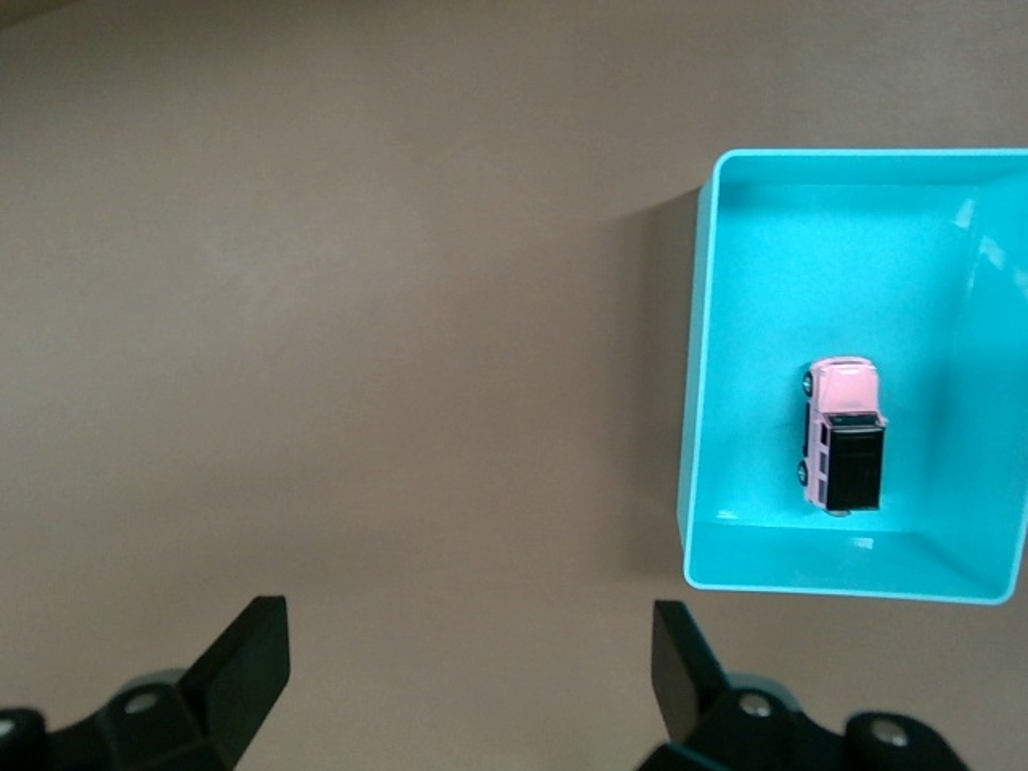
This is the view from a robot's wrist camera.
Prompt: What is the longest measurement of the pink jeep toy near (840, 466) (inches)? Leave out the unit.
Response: 4.9

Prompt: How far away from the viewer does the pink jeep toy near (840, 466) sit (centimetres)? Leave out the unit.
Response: 49.2

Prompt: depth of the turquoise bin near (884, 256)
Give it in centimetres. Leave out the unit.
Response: 50.3

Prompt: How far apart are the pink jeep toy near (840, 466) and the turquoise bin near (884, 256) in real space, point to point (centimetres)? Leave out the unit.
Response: 17.6

